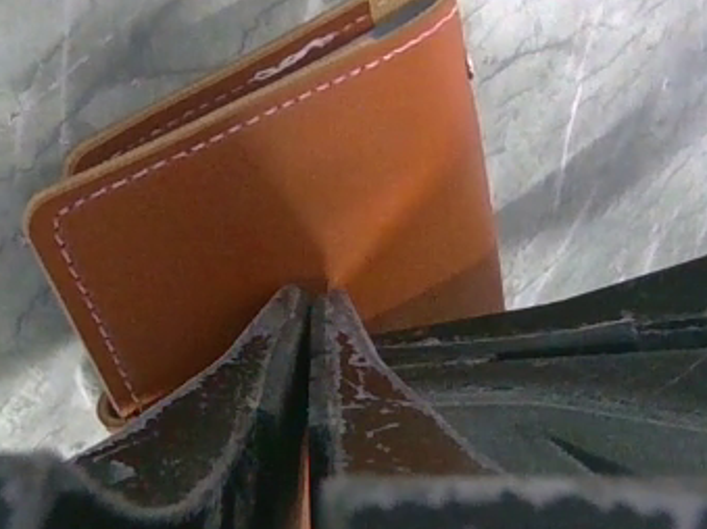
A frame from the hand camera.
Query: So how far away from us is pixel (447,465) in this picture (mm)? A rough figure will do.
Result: Estimated at 79 millimeters.
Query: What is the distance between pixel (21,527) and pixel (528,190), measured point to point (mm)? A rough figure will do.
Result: 178 millimeters
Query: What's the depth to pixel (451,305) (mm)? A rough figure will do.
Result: Looks like 176 millimeters.
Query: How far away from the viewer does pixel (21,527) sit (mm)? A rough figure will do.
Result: 34 millimeters, roughly.
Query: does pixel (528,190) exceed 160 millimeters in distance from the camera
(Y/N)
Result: Y
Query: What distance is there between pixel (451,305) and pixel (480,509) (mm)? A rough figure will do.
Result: It comes to 143 millimeters.
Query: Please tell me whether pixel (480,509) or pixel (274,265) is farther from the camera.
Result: Pixel (274,265) is deeper.
